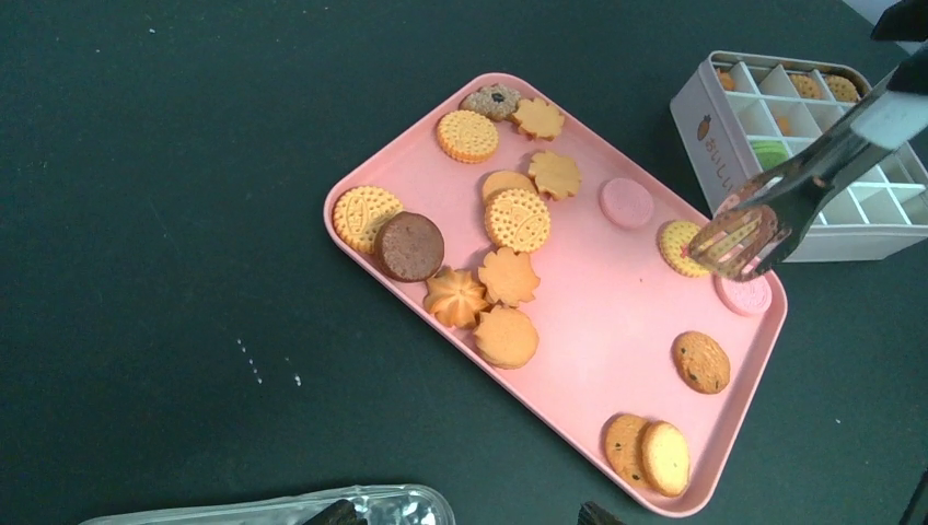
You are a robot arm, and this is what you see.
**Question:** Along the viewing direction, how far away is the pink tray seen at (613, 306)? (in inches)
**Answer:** Roughly 13.2 in from the viewpoint.

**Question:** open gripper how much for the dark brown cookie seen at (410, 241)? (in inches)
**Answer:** That'd be about 1.7 in.

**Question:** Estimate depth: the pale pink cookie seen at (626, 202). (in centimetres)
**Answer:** Estimated at 37.3 cm.

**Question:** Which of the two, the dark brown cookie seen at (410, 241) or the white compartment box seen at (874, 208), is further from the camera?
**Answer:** The white compartment box is further away.

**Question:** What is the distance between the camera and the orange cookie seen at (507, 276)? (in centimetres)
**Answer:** Depth: 31.2 cm.

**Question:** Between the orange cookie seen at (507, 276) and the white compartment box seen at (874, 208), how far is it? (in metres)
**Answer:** Roughly 0.339 m in a straight line.

